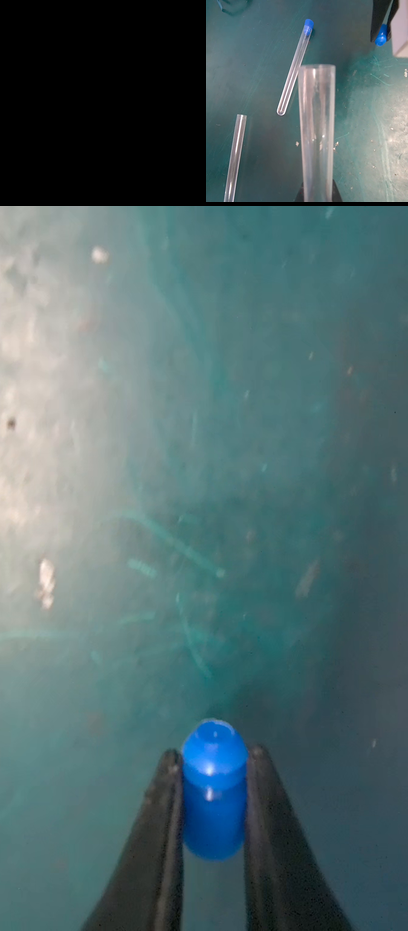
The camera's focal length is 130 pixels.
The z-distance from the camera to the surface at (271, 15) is 0.267 m.
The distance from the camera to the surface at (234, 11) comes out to 0.298 m.
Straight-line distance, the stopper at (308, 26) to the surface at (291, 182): 0.235 m.
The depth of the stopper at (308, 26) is 0.222 m.
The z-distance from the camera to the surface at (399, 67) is 0.177 m.
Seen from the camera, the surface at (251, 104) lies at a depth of 0.233 m.
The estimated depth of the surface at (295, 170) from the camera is 0.184 m.
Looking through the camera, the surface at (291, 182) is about 0.182 m away.
